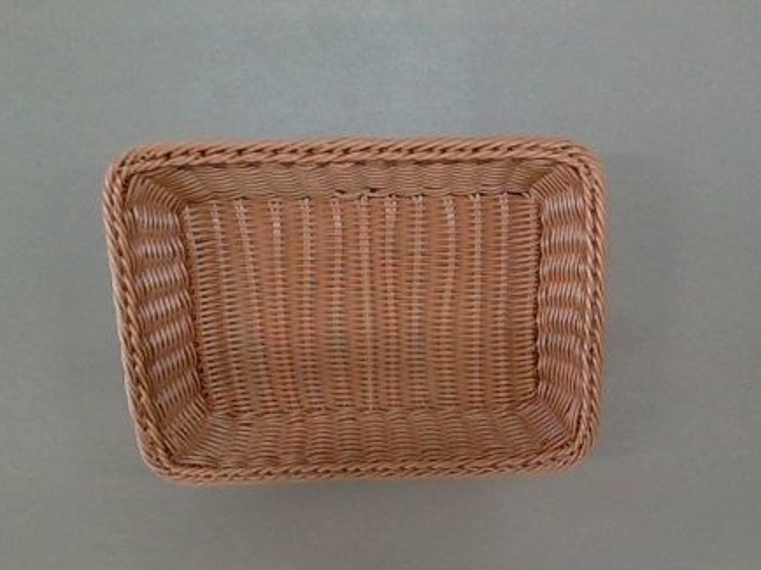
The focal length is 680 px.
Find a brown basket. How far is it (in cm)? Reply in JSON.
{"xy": [348, 306], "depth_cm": 53.4}
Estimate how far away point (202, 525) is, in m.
0.573
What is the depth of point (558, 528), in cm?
59.2
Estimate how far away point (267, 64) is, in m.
0.492
